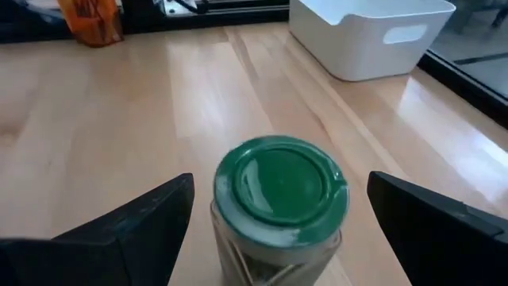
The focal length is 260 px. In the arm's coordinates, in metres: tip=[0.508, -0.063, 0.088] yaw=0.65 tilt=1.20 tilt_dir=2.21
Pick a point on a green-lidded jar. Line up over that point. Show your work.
Green-lidded jar: pixel (281, 202)
Where the gripper would land: (278, 185)
Offset right in the image ≈ -0.002 m
Offset up in the image ≈ -0.021 m
Image right, in the arm's axes = (cos(yaw), sin(yaw)) = (cos(0.65), sin(0.65)) = (0.796, 0.605)
Image up, in the arm's axes = (-sin(yaw), cos(yaw)) = (-0.605, 0.796)
Move = offset right × image right + offset up × image up = -0.002 × (0.796, 0.605) + (-0.021) × (-0.605, 0.796) = (0.011, -0.018) m
Goal = tip + move = (0.508, -0.063) + (0.011, -0.018) = (0.519, -0.081) m
Distance to move = √(0.011² + (-0.018)²) = 0.021 m
Lined up to begin with (within 0.02 m)? 0.021 ≥ 0.02, so no
